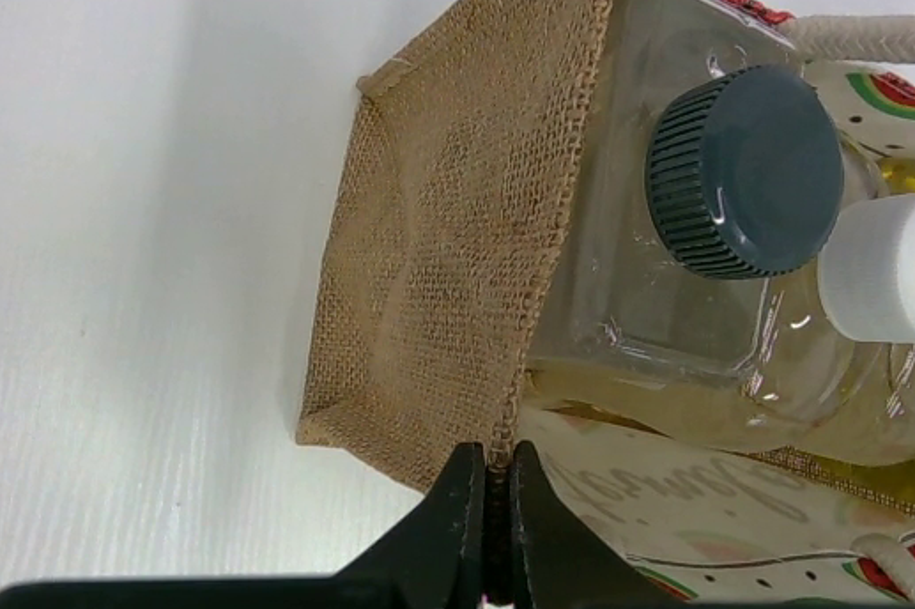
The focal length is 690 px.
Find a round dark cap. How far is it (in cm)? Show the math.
Pixel: (742, 153)
Opposite edges: (725, 76), (762, 276)
Span in pixels = √((762 - 725)² + (276 - 76)²) = 203 px
Physical span ≈ 3.4 cm
Distance = focal length · physical span / span in pixels = 690 · 3.4 / 203 = 11.6 cm
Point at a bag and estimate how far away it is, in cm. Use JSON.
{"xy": [448, 236], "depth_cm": 17.2}
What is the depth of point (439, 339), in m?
0.168
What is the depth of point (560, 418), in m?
0.253
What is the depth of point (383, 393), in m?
0.208
